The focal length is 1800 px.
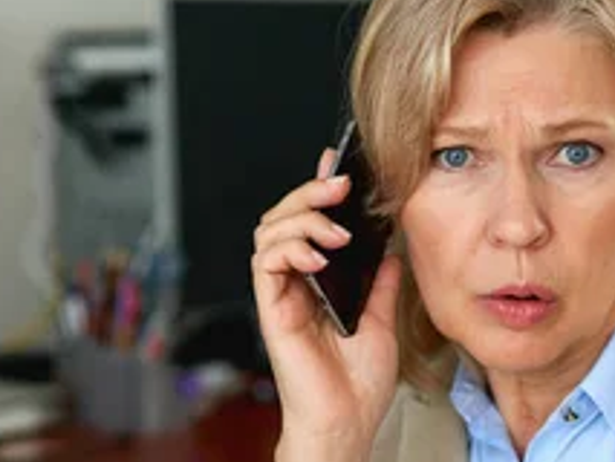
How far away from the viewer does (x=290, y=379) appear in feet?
4.31

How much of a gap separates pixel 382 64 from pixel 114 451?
773mm

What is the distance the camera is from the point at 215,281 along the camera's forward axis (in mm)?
2174

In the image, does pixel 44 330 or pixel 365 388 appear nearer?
pixel 365 388

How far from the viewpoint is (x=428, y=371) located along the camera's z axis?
53.6 inches

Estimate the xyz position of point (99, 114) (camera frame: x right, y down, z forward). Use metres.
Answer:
(-0.26, -0.15, 2.28)

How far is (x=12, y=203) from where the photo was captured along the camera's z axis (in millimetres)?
2374

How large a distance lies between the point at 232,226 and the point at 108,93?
0.80ft

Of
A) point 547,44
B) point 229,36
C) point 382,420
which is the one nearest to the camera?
point 547,44

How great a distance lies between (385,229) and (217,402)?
0.82 meters

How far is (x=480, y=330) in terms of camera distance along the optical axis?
1.18 metres

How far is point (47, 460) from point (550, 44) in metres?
0.86

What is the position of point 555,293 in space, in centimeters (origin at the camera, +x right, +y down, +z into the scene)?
(16, 4, 116)

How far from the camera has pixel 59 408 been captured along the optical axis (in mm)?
2007

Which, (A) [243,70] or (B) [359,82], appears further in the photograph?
(A) [243,70]

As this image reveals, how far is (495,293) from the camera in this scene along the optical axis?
3.79 ft

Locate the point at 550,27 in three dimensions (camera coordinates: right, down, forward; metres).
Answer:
(0.15, -0.13, 1.14)

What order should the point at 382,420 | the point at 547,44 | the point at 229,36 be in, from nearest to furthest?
the point at 547,44, the point at 382,420, the point at 229,36

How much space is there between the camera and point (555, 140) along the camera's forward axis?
3.73 feet

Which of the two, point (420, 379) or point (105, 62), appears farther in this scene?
point (105, 62)

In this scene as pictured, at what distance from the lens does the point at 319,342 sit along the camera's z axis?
133cm

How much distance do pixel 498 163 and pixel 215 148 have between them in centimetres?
104

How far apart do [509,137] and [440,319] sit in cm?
14
